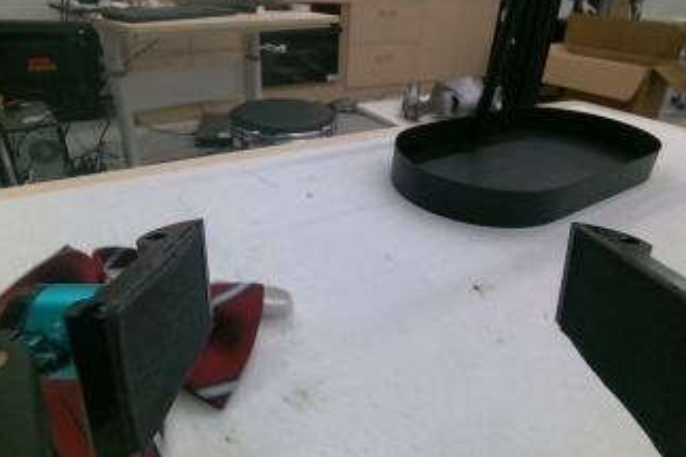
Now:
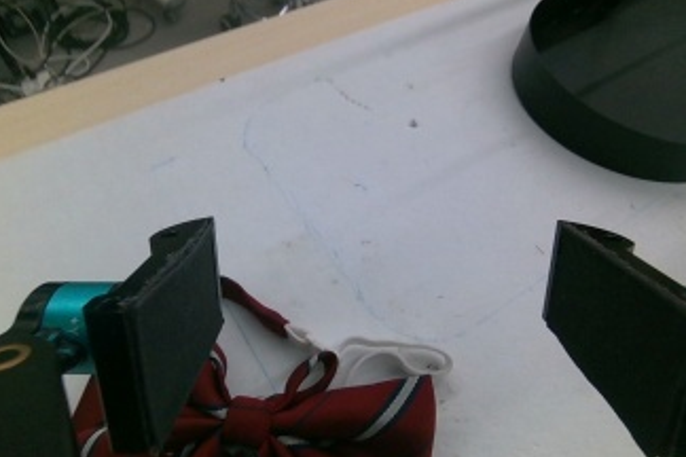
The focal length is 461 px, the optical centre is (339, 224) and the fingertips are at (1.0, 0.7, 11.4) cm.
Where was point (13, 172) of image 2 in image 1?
out of view
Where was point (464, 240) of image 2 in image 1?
[330, 250]
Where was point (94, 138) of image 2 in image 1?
[67, 192]
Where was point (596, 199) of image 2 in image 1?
[440, 233]
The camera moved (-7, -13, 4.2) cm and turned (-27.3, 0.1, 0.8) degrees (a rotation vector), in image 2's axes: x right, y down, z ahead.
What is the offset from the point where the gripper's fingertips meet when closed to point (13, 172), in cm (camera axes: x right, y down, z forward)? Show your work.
In image 1: out of view, so can't triangulate
Depth by eye ~ 24.3 cm
Right of the camera = (x - centre x) * depth / focal length = (13 - 339) * 24.3 / 461 = -17.2 cm
Down from the camera = (y - centre y) * depth / focal length = (172 - 224) * 24.3 / 461 = -2.7 cm
Offset = (right, down, depth) - fingertips = (-17.2, -2.7, 24.3) - (1.0, 0.7, 11.4) = (-18.2, -3.4, 12.9) cm
Between the fingers? no
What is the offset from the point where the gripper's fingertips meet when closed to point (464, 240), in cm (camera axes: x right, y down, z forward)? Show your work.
In image 1: (330, 250)
Lens distortion: small
Corrected for the turn = (330, 250) rotated by (27.3, -0.1, -0.8) degrees = (327, 18)
Shift in y = 18 - 240 = -222 px
Pixels from centre = 18 - 224 = -206 px
Depth = (focal length * move down - pixels from centre * move ahead) / shift = (461 * (-13) - (-206) * 4.2) / (-222) = (-5993 - (-865.2)) / (-222) = -5127.8 / (-222) = 23.1 cm
Right of the camera = (x - centre x) * depth / focal length = (464 - 339) * 23.1 / 461 = 6.3 cm
Down from the camera = (y - centre y) * depth / focal length = (240 - 224) * 23.1 / 461 = 0.8 cm
Offset = (right, down, depth) - fingertips = (6.3, 0.8, 23.1) - (1.0, 0.7, 11.4) = (5.3, 0.1, 11.7) cm
Between the fingers? no
